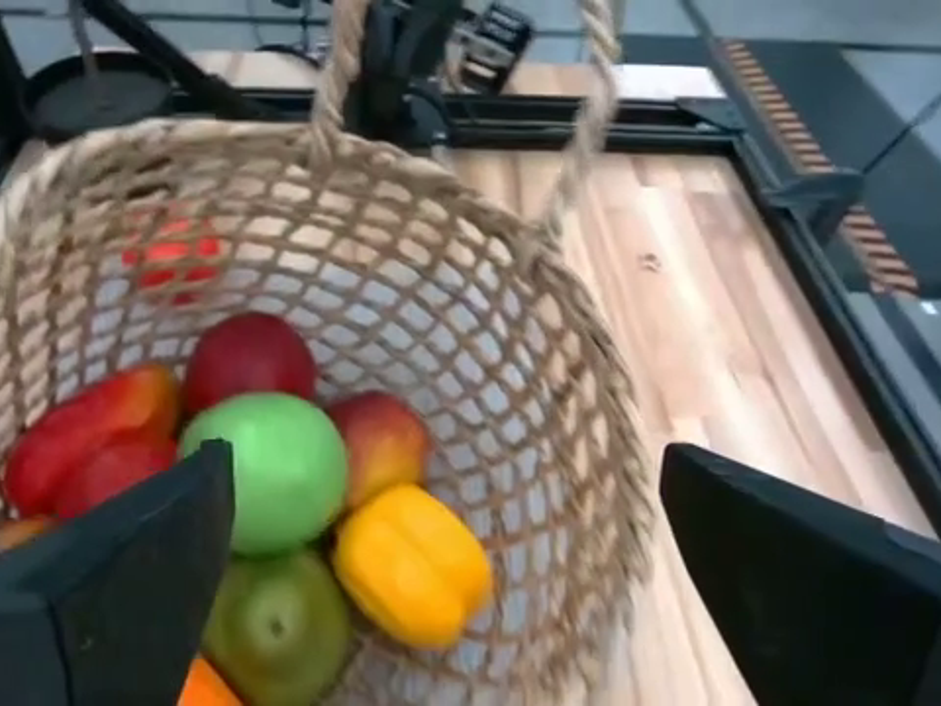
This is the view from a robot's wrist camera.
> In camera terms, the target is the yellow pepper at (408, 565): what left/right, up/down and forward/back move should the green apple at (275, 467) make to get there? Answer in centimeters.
Right by 6.1 cm; down by 5.0 cm; forward by 1.8 cm
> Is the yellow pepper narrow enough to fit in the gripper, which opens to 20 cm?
Yes
